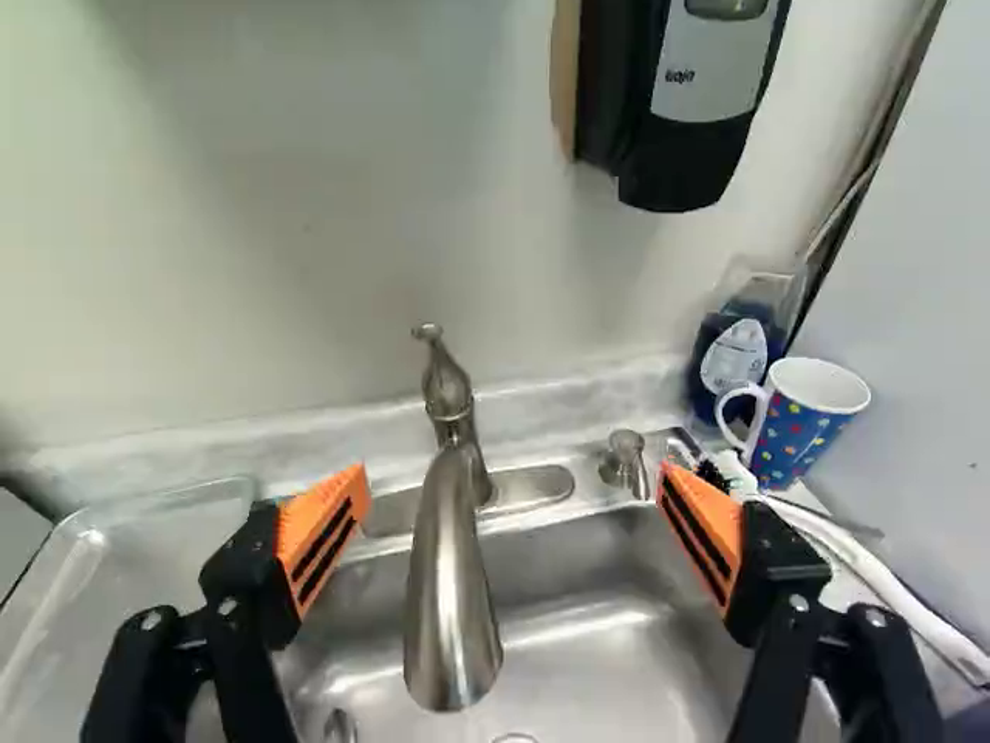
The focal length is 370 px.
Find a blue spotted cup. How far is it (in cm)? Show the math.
Pixel: (809, 401)
Edge pixels: (767, 374), (825, 449)
Size in the image = √((825 - 767)² + (449 - 374)²) = 95 px
Real size ≈ 9.6 cm
Depth = focal length · real size / size in the image = 370 · 9.6 / 95 = 37.4 cm
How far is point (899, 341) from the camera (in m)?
0.335
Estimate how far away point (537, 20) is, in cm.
27.0
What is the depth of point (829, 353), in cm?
40.4
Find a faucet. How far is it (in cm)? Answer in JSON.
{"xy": [452, 649], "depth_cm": 17.5}
